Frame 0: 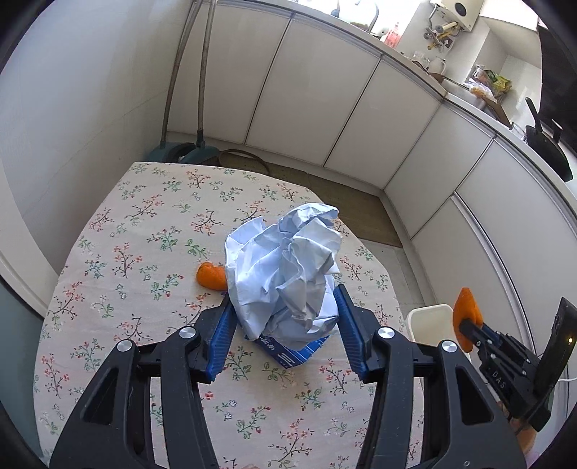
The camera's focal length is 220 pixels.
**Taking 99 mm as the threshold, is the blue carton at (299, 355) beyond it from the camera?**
yep

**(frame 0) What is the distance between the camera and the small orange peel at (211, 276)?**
284 mm

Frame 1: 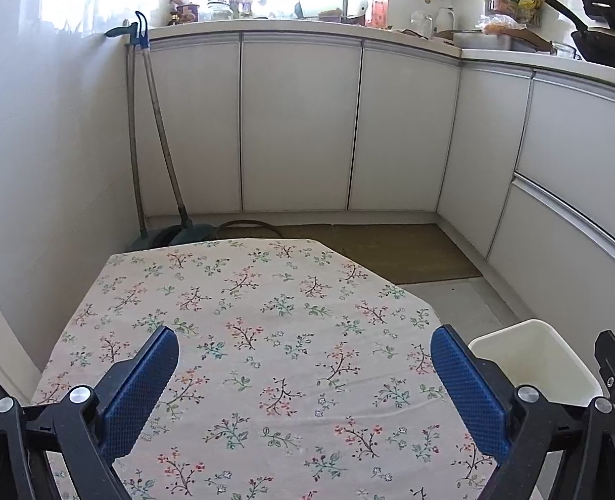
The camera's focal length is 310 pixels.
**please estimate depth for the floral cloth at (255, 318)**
447 mm

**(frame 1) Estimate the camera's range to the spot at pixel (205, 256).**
551 mm

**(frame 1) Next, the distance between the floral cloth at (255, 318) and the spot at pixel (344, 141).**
793 mm

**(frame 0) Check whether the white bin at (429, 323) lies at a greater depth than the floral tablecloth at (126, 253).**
yep

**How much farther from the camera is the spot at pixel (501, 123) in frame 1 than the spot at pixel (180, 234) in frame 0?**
458 mm

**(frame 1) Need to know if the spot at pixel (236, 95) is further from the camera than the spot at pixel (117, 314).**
yep

